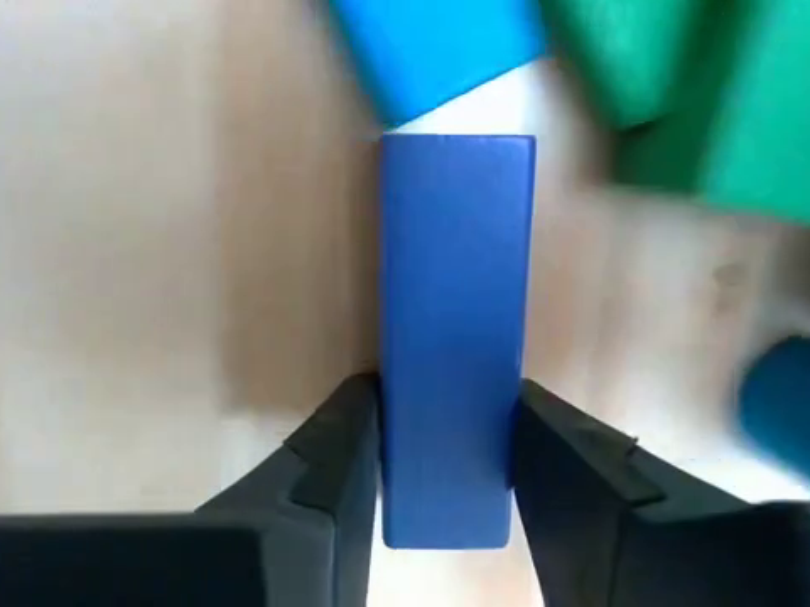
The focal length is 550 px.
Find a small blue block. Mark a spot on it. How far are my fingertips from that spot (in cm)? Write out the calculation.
Where the fingertips would meet: pixel (444, 400), depth ≈ 10.9 cm
Small blue block: pixel (434, 48), depth ≈ 8.1 cm
Ahead = object depth − fingertip depth = 8.1 − 10.9 = -2.8 cm
Right of the fingertips ≈ -0.4 cm
Down from the fingertips ≈ -5.7 cm
Total distance = √(ahead² + right² + down²) = √((-2.8)² + (-0.4)² + (-5.7)²) = 6.4 cm
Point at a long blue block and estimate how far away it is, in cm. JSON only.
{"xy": [456, 177], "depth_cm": 8.4}
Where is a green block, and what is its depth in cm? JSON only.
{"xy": [785, 137], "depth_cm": 7.7}
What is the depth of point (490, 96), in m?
0.10
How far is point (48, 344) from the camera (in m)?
0.10
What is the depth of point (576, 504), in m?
0.07
